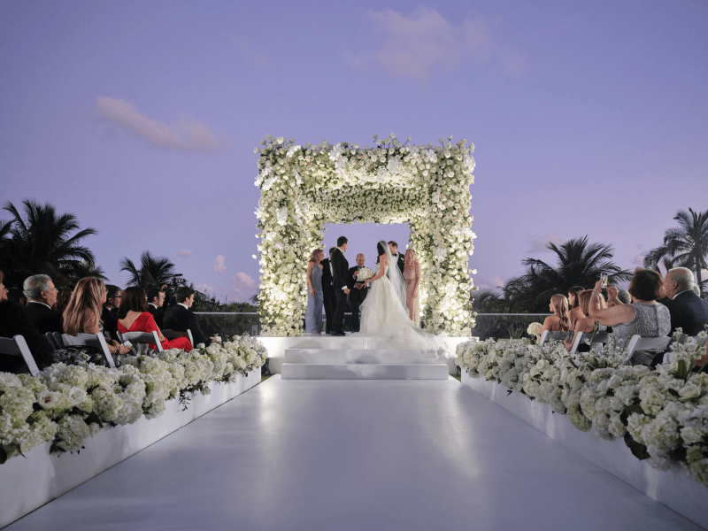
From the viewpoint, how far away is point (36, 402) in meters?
2.30

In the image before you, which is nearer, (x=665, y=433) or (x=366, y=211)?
(x=665, y=433)

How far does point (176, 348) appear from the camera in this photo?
506cm

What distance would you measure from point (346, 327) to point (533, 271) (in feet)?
44.1

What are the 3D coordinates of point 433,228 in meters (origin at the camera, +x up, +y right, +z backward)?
(0.68, 1.47, -9.00)

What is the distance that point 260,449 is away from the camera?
3424 millimetres

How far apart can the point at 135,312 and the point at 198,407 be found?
1.09 metres

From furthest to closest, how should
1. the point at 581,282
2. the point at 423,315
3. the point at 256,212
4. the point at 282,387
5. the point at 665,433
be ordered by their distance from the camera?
the point at 581,282 → the point at 423,315 → the point at 256,212 → the point at 282,387 → the point at 665,433

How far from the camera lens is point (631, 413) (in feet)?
7.84

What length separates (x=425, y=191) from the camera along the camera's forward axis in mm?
9258

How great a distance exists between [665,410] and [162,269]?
68.3 ft

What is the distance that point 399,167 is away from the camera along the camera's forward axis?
8.87 meters

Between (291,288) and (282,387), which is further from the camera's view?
(291,288)

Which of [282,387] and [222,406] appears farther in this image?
[282,387]

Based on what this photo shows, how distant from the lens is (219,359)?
5.10 metres

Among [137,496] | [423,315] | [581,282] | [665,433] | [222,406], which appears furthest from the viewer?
[581,282]

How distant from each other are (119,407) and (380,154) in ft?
22.7

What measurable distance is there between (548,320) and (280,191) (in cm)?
510

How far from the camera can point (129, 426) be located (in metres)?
3.25

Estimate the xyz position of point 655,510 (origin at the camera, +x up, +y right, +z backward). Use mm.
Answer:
(-1156, 1423, -2297)

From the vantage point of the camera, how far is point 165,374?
363 centimetres

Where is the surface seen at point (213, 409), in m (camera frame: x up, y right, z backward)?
(-1.52, -1.49, -5.15)

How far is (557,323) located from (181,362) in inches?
165
